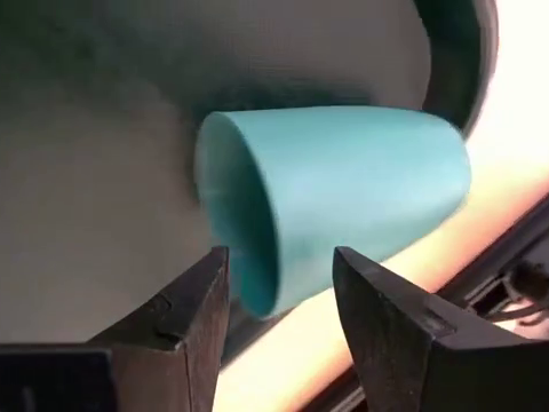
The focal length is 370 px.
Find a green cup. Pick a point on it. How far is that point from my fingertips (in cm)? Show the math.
Where the fingertips would meet: at (291, 268), depth ≈ 10.9 cm
Green cup: at (321, 177), depth ≈ 12.3 cm
Ahead = object depth - fingertip depth = 12.3 - 10.9 = 1.4 cm
Right of the fingertips ≈ 1.2 cm
Down from the fingertips ≈ -2.7 cm
Total distance = √(ahead² + right² + down²) = √(1.4² + 1.2² + (-2.7)²) = 3.3 cm
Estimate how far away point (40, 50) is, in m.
0.132
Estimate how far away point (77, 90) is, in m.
0.143
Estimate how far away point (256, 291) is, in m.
0.144
